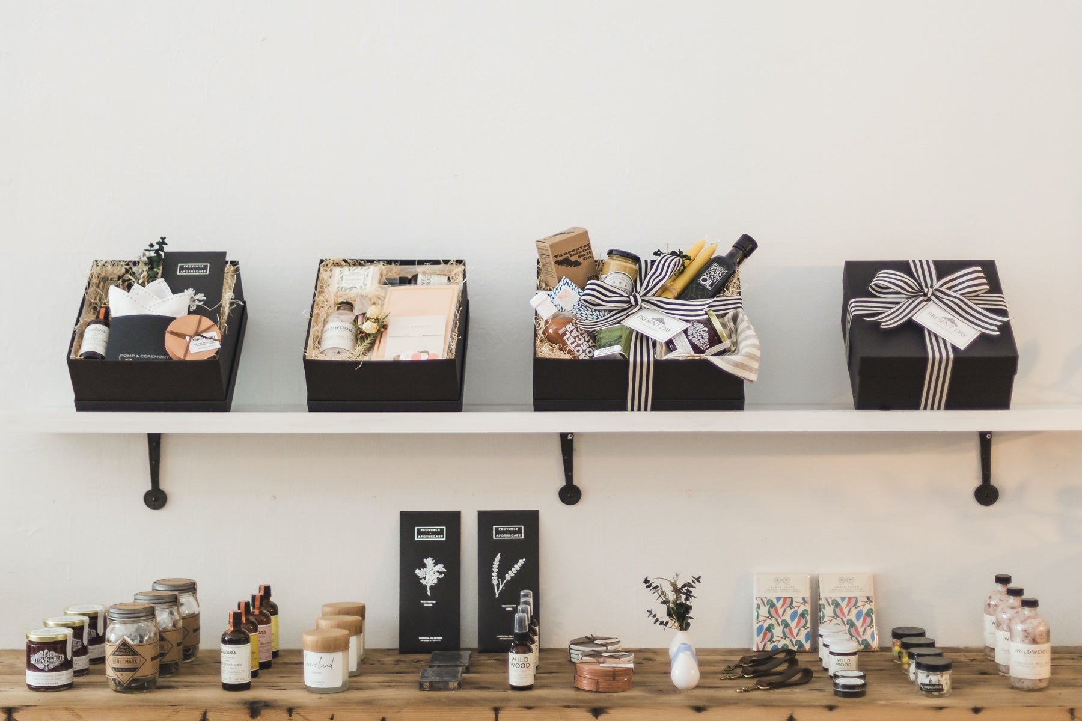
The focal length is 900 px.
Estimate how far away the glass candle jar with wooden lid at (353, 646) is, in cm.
183.8
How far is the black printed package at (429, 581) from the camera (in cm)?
199.8
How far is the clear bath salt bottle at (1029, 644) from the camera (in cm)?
171.9
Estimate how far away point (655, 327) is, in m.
1.764
